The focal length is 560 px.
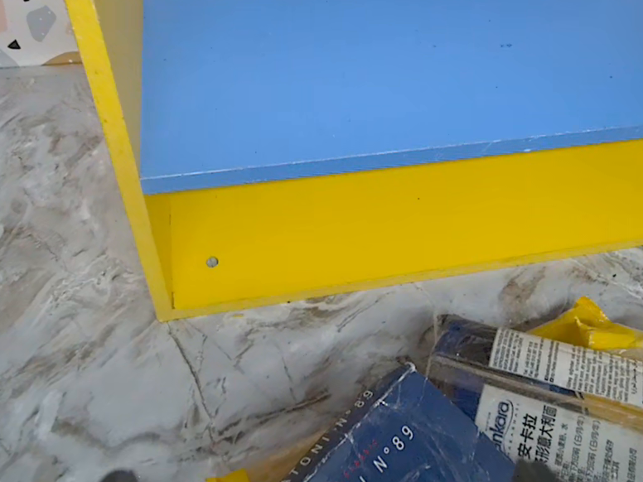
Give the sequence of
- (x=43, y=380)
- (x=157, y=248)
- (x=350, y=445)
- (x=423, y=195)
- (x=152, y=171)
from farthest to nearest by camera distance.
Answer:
(x=423, y=195) > (x=43, y=380) > (x=157, y=248) > (x=152, y=171) > (x=350, y=445)

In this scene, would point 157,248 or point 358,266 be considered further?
point 358,266

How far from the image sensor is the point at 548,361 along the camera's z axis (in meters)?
0.340

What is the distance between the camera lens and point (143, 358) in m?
0.409

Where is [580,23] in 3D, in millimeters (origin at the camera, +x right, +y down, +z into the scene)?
(209, -164, 433)

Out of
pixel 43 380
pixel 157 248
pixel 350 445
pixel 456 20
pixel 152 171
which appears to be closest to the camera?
pixel 350 445

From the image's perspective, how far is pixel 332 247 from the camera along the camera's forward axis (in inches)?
18.09

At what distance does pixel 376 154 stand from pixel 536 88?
0.137 meters

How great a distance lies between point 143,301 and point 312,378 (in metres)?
0.140

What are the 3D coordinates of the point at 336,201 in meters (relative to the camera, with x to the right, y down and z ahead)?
(0.014, -0.033, 0.487)

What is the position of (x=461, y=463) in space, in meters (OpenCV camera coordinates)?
(0.066, 0.096, 0.270)

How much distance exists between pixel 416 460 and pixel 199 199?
0.289 metres

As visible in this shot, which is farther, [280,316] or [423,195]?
[423,195]

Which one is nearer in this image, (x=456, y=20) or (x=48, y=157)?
(x=456, y=20)

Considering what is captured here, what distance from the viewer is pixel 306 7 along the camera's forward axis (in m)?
0.424

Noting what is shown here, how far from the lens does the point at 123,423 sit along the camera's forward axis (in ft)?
1.254

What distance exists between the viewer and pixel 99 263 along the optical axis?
17.80 inches

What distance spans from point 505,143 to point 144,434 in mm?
292

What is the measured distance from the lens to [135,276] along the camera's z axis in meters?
0.447

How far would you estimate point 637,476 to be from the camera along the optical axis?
0.300m

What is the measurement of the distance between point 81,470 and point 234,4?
32.1 centimetres

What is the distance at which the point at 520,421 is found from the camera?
0.327m

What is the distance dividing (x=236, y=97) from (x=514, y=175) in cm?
28.5
